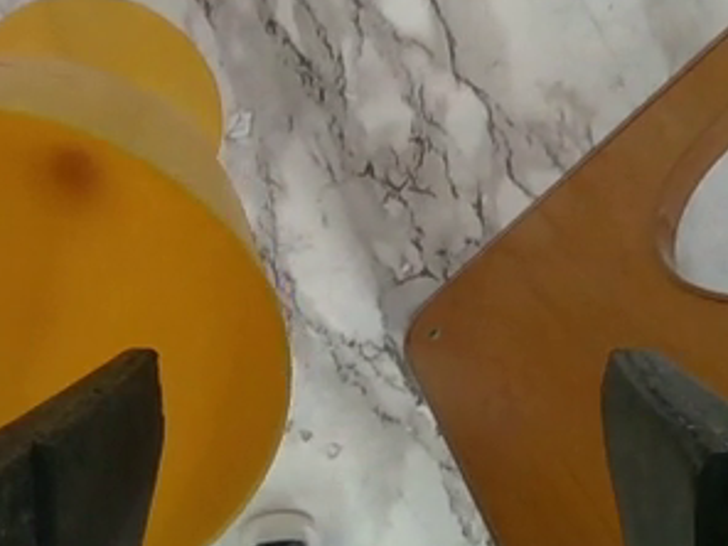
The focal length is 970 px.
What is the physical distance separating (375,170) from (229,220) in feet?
0.564

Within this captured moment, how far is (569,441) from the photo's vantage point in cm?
23.1

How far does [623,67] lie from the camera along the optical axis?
0.314 meters

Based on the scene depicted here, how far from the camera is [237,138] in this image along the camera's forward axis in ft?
0.988

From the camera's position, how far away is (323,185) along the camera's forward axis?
0.311 meters

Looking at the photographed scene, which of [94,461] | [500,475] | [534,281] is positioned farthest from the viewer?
[534,281]

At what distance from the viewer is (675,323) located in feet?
0.765

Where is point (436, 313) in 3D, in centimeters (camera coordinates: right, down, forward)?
(2.4, 1.3, 32.1)

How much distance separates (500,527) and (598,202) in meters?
0.116

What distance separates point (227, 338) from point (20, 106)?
1.99 inches

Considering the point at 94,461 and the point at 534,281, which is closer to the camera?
the point at 94,461

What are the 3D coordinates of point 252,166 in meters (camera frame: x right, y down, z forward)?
(-0.035, -0.034, 0.305)

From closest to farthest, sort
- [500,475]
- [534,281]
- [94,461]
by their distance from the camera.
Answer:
[94,461] → [500,475] → [534,281]

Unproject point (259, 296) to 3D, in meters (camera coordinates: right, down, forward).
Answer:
(-0.016, 0.003, 0.149)

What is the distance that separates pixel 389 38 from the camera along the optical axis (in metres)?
0.297

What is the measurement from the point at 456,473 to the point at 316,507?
0.174 feet

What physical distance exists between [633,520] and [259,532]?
24.2 cm

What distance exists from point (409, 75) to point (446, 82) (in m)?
0.012

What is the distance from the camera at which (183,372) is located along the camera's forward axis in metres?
0.171

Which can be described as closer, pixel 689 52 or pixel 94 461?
pixel 94 461

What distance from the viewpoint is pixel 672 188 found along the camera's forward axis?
0.277 metres

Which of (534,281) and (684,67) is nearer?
(534,281)

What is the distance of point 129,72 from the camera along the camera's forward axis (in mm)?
282
